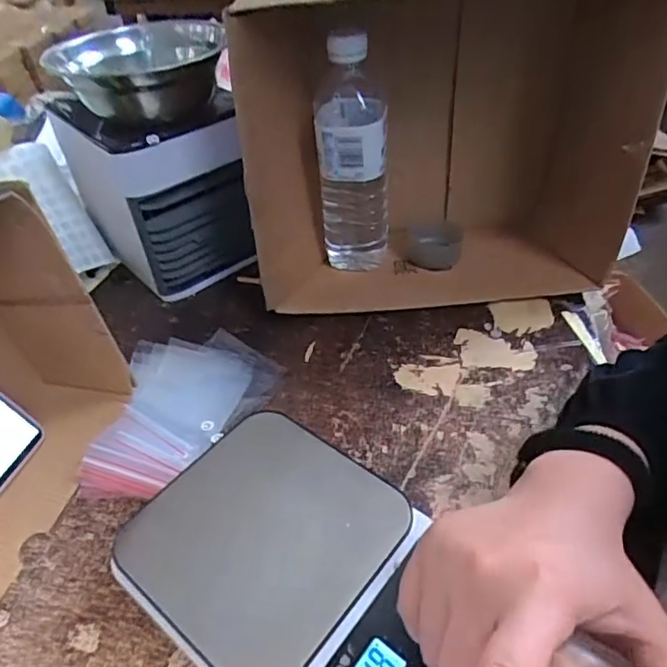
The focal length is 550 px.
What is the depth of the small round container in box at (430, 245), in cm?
56.8
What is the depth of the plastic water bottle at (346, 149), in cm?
50.6
